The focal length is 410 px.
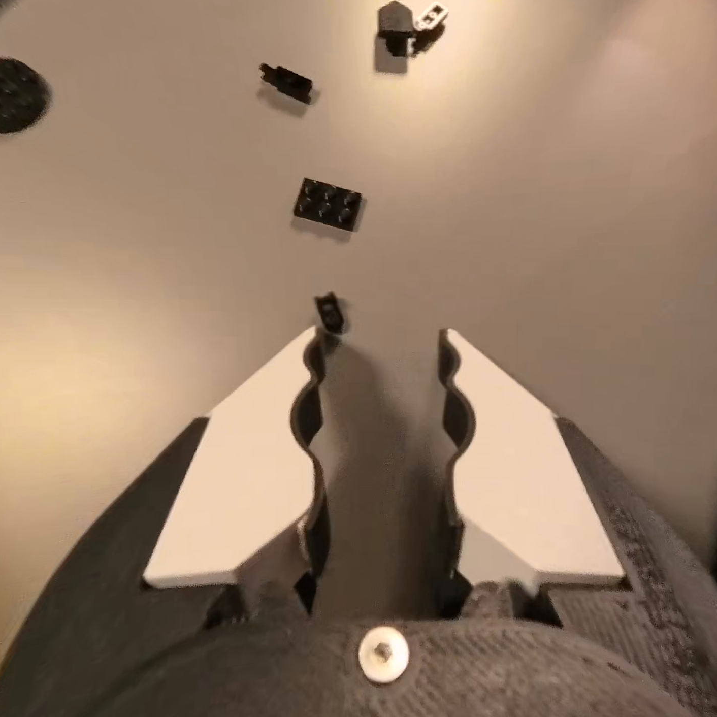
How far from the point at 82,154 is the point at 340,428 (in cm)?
14.9

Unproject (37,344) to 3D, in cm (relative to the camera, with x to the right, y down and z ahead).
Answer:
(-11.2, -0.4, 15.4)

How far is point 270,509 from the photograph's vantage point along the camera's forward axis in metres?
0.073

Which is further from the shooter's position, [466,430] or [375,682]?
[466,430]

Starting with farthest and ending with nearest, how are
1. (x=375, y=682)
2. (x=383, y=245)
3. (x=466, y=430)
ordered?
(x=383, y=245) → (x=466, y=430) → (x=375, y=682)

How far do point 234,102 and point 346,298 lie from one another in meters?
0.099

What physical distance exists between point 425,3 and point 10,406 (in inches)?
9.52

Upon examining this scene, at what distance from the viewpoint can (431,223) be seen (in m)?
0.170

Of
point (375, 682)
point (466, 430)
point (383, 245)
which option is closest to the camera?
point (375, 682)

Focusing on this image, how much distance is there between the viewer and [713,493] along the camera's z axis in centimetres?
14.3

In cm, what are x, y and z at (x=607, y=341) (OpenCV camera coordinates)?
(10.1, -0.6, 15.8)

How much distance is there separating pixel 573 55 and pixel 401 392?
0.597ft

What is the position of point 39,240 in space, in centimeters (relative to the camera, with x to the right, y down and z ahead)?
(-11.7, -4.3, 16.5)

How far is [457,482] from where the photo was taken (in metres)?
0.075

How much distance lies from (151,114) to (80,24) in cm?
5.4

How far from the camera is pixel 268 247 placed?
0.166 meters

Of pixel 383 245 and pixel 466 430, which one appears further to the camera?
pixel 383 245

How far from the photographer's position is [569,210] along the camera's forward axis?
0.564ft

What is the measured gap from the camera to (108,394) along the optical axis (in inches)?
5.92

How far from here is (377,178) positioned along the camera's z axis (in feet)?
0.572

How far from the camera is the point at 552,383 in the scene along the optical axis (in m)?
0.153

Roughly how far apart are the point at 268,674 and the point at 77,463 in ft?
0.417
